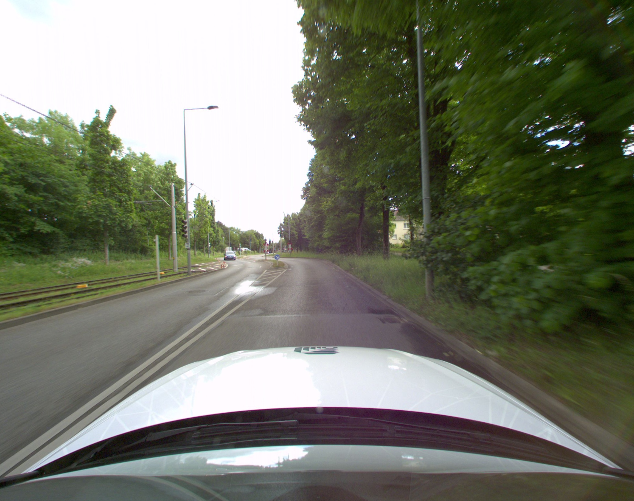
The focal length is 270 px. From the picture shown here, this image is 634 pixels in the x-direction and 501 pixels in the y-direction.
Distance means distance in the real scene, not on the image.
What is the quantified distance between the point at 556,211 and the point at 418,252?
2.52m

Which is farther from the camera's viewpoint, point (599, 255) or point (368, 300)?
point (368, 300)

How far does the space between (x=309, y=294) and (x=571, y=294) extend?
612 cm

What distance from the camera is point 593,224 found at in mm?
3388

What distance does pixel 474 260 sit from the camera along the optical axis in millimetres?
5365

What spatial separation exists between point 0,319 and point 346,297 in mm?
7767

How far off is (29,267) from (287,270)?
15.2 m

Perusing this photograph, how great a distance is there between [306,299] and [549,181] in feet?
18.9

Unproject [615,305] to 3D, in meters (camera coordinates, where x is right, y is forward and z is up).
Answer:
(3.74, 3.42, -0.69)

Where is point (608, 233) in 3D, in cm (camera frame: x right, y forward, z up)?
(362, 338, 21)

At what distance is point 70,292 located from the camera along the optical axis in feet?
38.4

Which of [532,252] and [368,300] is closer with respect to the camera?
[532,252]

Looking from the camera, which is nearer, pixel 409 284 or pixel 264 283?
pixel 409 284

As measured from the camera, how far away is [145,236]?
3250 centimetres

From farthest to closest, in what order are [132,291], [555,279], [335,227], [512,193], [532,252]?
[335,227] → [132,291] → [512,193] → [532,252] → [555,279]

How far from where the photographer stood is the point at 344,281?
1115cm

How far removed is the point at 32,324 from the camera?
18.2 ft

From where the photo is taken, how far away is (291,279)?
12354 mm

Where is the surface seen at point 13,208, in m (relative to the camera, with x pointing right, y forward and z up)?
(-20.58, 17.55, 2.82)

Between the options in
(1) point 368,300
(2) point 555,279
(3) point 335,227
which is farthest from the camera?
(3) point 335,227

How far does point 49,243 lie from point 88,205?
5.86m

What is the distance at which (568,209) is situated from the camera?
3567mm

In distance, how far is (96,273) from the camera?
18.9 m
